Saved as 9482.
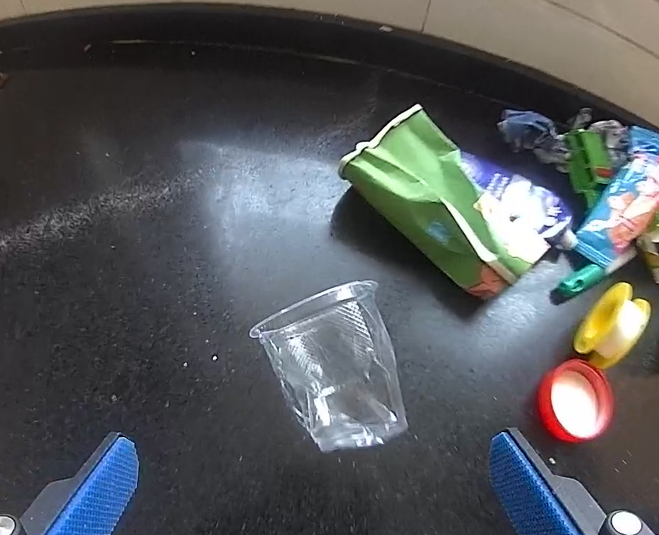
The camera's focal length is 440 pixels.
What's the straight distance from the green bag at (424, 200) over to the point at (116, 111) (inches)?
Roughly 10.5 in

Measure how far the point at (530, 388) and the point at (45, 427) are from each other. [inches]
Roughly 11.7 in

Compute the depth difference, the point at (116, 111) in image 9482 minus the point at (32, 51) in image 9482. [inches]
Roughly -2.1 in

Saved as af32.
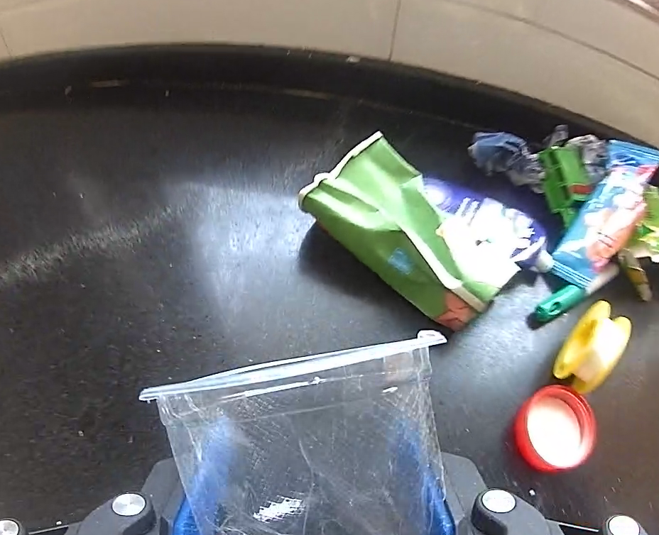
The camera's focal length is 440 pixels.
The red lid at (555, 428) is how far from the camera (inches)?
Roughly 8.8 in

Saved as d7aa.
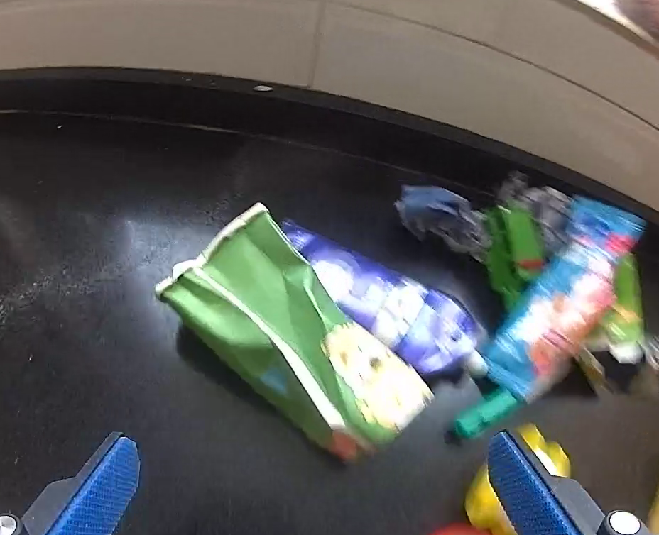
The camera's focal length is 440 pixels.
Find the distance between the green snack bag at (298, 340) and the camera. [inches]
Roughly 7.7 in

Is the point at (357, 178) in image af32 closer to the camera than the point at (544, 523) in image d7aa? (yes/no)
No

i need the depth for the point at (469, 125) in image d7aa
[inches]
Roughly 12.1 in

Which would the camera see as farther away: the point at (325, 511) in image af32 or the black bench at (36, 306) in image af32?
The black bench at (36, 306) in image af32

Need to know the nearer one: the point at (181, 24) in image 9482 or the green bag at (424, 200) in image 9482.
The green bag at (424, 200) in image 9482

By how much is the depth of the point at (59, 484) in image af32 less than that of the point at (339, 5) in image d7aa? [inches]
2.3 in

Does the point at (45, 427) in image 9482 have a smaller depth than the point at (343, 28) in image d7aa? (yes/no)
Yes

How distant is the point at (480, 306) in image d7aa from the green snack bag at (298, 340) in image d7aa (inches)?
Roughly 5.4 in

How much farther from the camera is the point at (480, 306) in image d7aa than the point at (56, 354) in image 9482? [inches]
1.9 in

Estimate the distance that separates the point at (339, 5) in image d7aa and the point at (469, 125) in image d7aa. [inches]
Roughly 5.1 in

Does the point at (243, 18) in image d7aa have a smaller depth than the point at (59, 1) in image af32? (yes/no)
Yes

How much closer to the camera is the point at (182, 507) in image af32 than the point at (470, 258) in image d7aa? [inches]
8.6 in

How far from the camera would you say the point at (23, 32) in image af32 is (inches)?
Roughly 13.8 in

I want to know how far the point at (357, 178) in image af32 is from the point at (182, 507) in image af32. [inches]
Roughly 8.9 in

